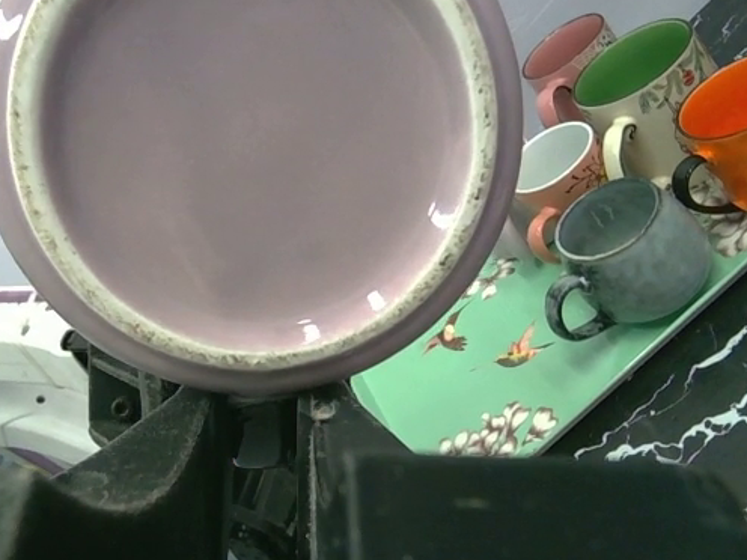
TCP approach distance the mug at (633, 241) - 8.6 inches.
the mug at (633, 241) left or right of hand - Right.
